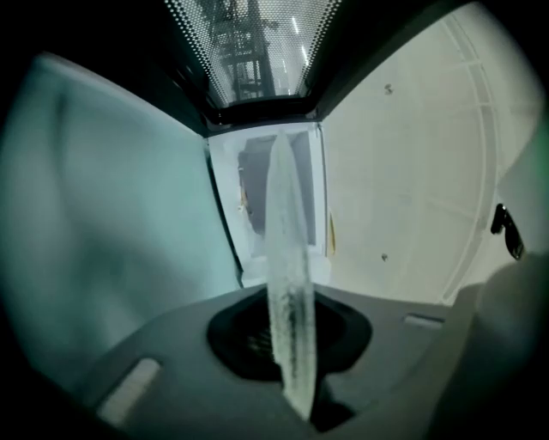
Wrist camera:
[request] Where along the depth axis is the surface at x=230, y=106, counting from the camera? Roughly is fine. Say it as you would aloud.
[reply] One hundred sixty-six millimetres.
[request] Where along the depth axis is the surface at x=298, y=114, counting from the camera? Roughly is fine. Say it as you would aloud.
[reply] Two hundred six millimetres.
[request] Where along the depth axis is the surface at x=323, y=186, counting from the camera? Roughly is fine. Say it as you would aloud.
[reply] Two hundred ninety-six millimetres.
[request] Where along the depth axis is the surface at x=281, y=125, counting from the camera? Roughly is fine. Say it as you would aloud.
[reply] Two hundred thirty-eight millimetres.
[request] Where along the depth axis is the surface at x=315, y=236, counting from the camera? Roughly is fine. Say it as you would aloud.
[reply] Three hundred forty-five millimetres.
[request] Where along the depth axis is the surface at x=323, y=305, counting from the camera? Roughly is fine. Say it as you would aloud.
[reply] Sixty-four millimetres.
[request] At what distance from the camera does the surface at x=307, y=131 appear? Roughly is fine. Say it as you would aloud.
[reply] Two hundred fifty-one millimetres.
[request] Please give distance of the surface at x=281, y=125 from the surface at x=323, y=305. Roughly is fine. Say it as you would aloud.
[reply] Two hundred ninety-nine millimetres.
